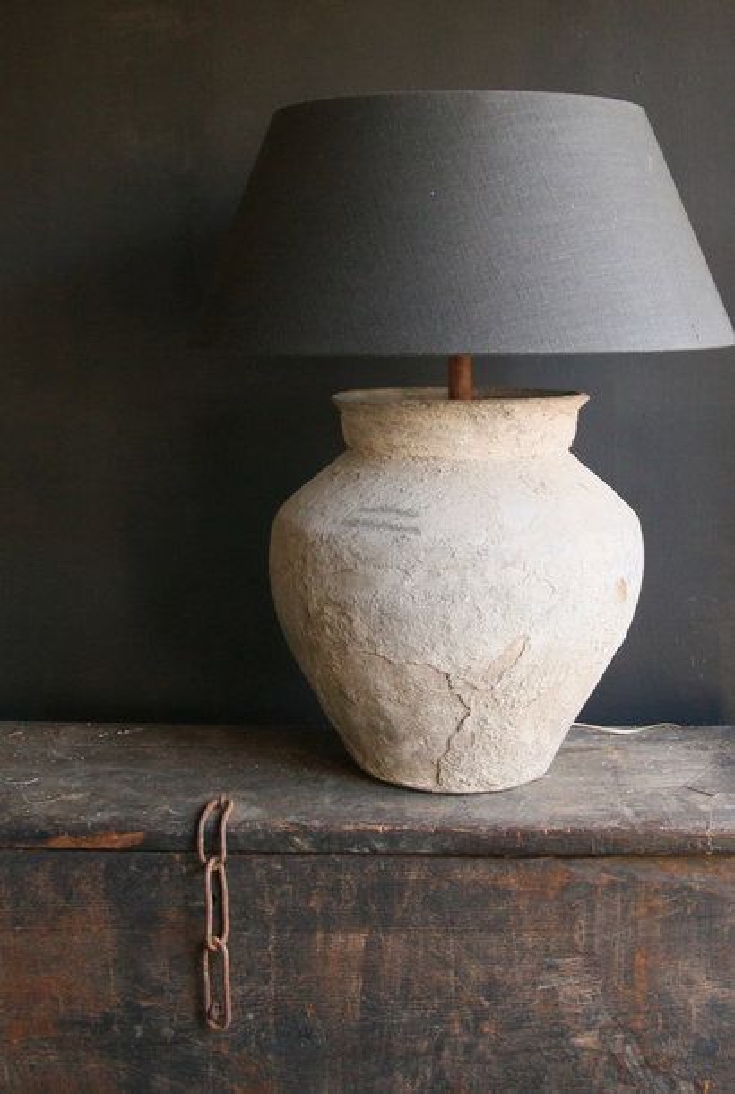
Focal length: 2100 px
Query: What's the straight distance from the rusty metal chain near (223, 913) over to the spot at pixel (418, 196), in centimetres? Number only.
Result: 60
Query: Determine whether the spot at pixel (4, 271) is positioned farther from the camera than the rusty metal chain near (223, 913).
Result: yes
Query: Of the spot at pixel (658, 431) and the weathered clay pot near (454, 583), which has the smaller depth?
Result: weathered clay pot near (454, 583)
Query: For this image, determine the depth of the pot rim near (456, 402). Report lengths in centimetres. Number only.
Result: 175
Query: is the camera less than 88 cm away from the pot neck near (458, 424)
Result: no
